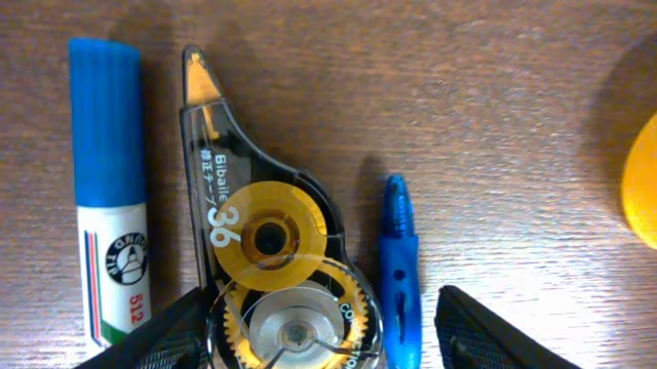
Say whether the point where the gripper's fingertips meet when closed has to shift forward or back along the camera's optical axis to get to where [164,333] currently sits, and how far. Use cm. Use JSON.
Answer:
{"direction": "back", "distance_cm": 2.7}

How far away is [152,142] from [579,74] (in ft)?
0.418

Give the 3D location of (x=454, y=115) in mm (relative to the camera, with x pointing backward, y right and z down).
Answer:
(-99, 37, -21)

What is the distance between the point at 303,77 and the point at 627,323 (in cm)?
13.8

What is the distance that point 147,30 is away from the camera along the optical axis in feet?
0.288

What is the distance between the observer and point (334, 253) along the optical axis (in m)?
0.085

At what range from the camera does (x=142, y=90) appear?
3.53 inches

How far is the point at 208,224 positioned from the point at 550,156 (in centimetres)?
10.3

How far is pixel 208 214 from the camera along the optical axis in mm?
83

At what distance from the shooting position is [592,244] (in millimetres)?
109

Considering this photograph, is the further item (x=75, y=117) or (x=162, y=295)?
(x=162, y=295)

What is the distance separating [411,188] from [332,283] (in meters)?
0.038

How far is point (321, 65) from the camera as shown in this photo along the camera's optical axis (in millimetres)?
93

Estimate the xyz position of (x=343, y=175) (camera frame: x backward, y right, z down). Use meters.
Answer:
(-0.098, 0.004, -0.003)

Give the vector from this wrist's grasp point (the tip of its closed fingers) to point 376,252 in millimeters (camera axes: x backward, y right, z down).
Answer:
(-7, 15, -13)

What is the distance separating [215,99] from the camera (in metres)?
0.081

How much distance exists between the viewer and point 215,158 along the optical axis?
0.267 feet

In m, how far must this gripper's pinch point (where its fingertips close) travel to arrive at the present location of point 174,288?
0.045

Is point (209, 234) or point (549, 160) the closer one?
point (209, 234)

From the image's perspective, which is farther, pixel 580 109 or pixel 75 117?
pixel 580 109

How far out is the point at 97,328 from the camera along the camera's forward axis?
3.25 inches

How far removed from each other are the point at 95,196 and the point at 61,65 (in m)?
0.039

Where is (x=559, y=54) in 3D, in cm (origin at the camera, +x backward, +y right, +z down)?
(-9.9, 6.9, -3.9)

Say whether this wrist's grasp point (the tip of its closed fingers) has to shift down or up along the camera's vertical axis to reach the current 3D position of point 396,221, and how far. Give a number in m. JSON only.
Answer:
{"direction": "up", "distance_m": 0.024}

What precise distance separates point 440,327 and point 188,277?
0.075 meters
